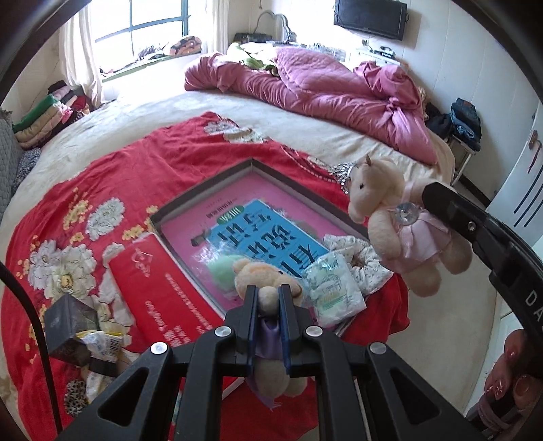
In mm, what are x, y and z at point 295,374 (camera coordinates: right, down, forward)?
(10, 53, 67)

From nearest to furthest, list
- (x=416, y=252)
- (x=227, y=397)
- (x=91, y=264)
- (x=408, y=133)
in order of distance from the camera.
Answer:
1. (x=416, y=252)
2. (x=227, y=397)
3. (x=91, y=264)
4. (x=408, y=133)

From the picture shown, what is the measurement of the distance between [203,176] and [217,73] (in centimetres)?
74.4

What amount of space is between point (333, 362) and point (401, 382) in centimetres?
2.8

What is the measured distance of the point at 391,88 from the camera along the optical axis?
1.664ft

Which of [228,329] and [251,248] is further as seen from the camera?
[251,248]

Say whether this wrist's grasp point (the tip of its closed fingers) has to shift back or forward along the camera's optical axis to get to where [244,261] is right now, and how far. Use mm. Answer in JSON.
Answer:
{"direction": "forward", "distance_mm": 32}

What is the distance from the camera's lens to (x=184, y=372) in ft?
0.212

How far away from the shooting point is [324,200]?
0.325 meters

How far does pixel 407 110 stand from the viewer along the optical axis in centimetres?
54.6

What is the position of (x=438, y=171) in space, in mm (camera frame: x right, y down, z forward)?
(571, -221, 504)

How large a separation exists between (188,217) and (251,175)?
14.8 cm

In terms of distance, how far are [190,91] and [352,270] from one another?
3.883 ft

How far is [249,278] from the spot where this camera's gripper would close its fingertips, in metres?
0.018

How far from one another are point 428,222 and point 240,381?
18.2 cm

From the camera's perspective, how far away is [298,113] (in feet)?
2.131

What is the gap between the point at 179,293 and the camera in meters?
0.171

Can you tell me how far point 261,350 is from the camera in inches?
3.76

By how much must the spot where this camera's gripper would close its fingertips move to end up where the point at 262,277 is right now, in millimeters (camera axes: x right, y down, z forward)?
(-5, -8, 9)

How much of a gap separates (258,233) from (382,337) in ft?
0.783

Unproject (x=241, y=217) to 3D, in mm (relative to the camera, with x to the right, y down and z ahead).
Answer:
(-46, -32, 333)

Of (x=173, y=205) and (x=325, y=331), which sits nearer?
(x=325, y=331)

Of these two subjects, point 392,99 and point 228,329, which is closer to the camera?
point 228,329

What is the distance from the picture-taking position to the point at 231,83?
30.06 inches

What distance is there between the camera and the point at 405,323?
27.9 cm

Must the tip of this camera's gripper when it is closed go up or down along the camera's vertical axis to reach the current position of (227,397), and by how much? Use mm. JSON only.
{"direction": "down", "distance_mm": 143}

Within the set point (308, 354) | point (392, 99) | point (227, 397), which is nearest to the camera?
point (308, 354)
